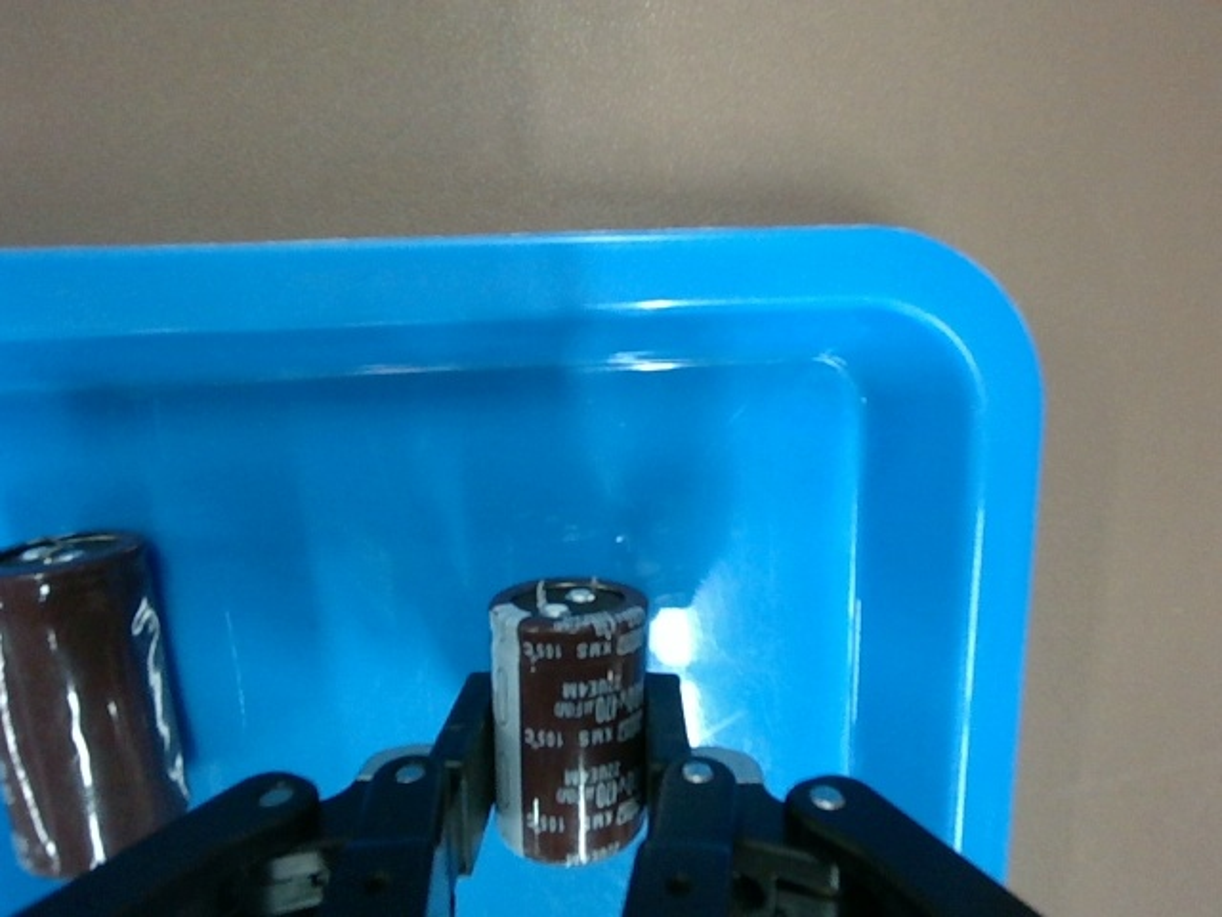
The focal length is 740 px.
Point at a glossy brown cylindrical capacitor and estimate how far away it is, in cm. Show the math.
Position in the image: (566, 723)
Edge pixels: (568, 579), (568, 866)
Size in pixels = 866 - 579 = 287 px
Actual size ~ 5.2 cm
Depth = focal length * actual size / size in pixels = 740 * 5.2 / 287 = 13.4 cm
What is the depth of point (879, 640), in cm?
17.3
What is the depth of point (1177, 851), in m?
0.204
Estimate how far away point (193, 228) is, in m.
0.148
